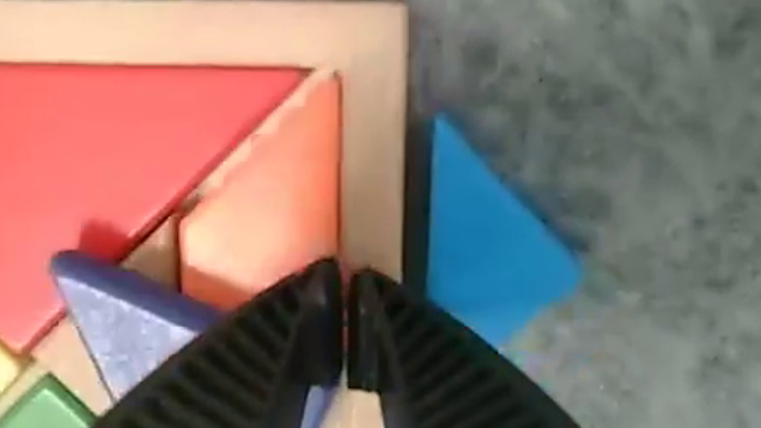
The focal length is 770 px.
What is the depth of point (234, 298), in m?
0.125
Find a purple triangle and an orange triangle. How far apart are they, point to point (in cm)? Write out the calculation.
Purple triangle: pixel (122, 325), depth: about 11.9 cm
Orange triangle: pixel (277, 203), depth: about 12.0 cm
Gap in the image plane: about 3.0 cm
Depth gap = 12.0 - 11.9 = 0.1 cm
Total distance = sqrt(gap in the image plane^2 + depth gap^2) = sqrt(3.0^2 + 0.1^2) = 3.0 cm
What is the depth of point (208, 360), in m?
0.099
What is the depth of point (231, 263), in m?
0.123
